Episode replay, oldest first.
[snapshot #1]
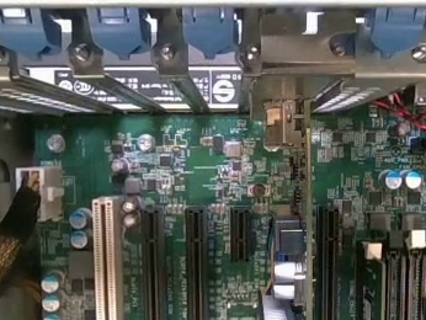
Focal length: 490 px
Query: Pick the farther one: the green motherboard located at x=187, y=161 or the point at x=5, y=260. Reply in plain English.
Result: Ranking the green motherboard located at x=187, y=161 and the point at x=5, y=260 by depth, the farther comes out as the green motherboard located at x=187, y=161.
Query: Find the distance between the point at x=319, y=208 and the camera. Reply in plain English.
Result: The distance from the camera to the point at x=319, y=208 comes out to 22.2 cm.
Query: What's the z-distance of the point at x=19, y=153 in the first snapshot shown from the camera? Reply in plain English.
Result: The distance between the lens and the point at x=19, y=153 in the first snapshot shown is 23.2 cm.
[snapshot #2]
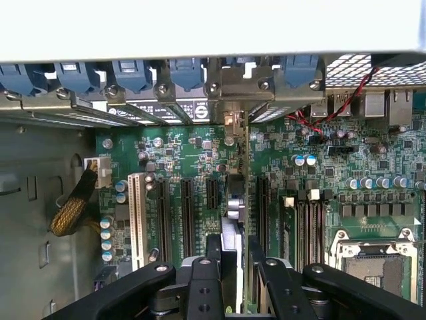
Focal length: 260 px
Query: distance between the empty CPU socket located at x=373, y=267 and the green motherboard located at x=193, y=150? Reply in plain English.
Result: Taking depth into account, the empty CPU socket located at x=373, y=267 and the green motherboard located at x=193, y=150 are 18.1 cm apart.
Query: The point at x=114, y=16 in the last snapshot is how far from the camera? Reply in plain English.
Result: The distance from the camera to the point at x=114, y=16 in the last snapshot is 6.2 cm.
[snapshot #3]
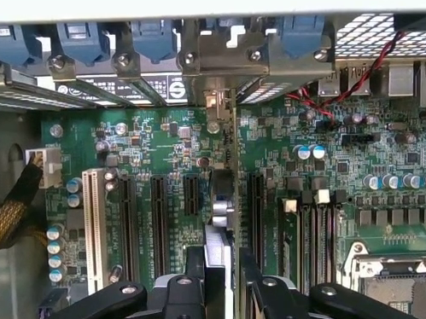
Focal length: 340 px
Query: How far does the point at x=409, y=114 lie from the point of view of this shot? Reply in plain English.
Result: Seen from the camera, the point at x=409, y=114 lies at a depth of 22.1 cm.
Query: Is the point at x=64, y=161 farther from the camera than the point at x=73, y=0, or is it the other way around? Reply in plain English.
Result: Of the point at x=64, y=161 and the point at x=73, y=0, the one sitting further away is the point at x=64, y=161.
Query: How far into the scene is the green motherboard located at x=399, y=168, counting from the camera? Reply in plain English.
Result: From where the picture was taken, the green motherboard located at x=399, y=168 is about 22.3 cm away.
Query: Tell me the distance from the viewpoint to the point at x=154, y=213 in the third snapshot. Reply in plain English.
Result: From where the picture was taken, the point at x=154, y=213 in the third snapshot is about 21.4 cm away.
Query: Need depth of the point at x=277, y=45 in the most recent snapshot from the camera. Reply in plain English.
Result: The distance from the camera to the point at x=277, y=45 in the most recent snapshot comes out to 10.2 cm.
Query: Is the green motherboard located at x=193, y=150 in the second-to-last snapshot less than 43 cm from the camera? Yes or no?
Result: Yes.
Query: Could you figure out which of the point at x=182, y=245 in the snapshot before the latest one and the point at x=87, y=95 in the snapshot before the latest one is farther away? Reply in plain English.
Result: Of the point at x=182, y=245 in the snapshot before the latest one and the point at x=87, y=95 in the snapshot before the latest one, the one sitting further away is the point at x=182, y=245 in the snapshot before the latest one.
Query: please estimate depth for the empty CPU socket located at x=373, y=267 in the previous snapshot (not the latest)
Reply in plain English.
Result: The empty CPU socket located at x=373, y=267 in the previous snapshot (not the latest) has a depth from the camera of 22.0 cm.
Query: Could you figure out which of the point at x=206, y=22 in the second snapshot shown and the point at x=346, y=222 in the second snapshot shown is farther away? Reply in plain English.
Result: Of the two, the point at x=206, y=22 in the second snapshot shown and the point at x=346, y=222 in the second snapshot shown, the farther is the point at x=346, y=222 in the second snapshot shown.
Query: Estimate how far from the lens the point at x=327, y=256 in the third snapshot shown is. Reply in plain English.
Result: The camera sees the point at x=327, y=256 in the third snapshot shown at a depth of 22.3 cm.
